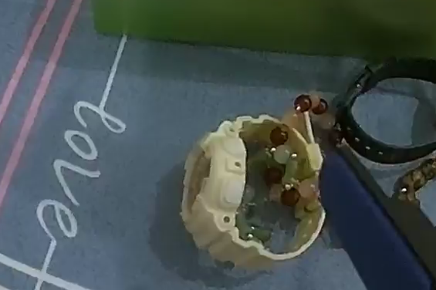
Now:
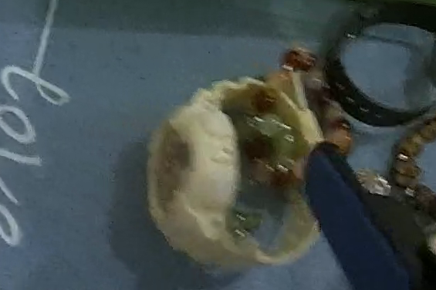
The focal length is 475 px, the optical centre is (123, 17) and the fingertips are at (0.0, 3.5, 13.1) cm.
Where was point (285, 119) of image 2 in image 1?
[295, 150]
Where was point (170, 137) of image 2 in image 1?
[201, 158]
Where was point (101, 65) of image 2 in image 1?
[155, 104]
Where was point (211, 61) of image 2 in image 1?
[245, 105]
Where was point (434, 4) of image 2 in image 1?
out of view
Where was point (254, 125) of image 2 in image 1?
[270, 154]
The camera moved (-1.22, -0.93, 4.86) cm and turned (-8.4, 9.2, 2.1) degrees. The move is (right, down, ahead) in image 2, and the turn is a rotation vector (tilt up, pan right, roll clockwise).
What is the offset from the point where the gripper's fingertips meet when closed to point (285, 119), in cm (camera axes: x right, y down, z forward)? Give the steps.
Match in image 1: (295, 150)
Lens distortion: too large to triangulate
Depth ~ 15.7 cm
Right of the camera ~ 5.7 cm
Down from the camera ~ 3.6 cm
From the fingertips = (right, down, depth) - fingertips = (5.7, 3.6, 15.7) - (0.0, 3.5, 13.1) = (5.7, 0.1, 2.6) cm
Between the fingers? no
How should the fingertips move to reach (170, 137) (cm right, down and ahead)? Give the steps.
Match in image 1: (201, 158)
Lens distortion: small
Corrected for the turn = (201, 158) rotated by (8.4, -9.2, -2.1) degrees = (126, 82)
Disparity in y = 82 - 137 = -55 px
Pixels from centre = 82 - 17 = 65 px
Depth = (focal length * move down - pixels from centre * move ahead) / disparity = (475 * (-0.93) - 65 * 4.86) / (-55) = (-441.75 - 315.9) / (-55) = -757.65 / (-55) = 13.8 cm
Right of the camera = (x - centre x) * depth / focal length = (170 - 123) * 13.8 / 475 = 1.4 cm
Down from the camera = (y - centre y) * depth / focal length = (137 - 17) * 13.8 / 475 = 3.5 cm
From the fingertips = (right, down, depth) - fingertips = (1.4, 3.5, 13.8) - (0.0, 3.5, 13.1) = (1.4, 0.0, 0.7) cm
Between the fingers? maybe
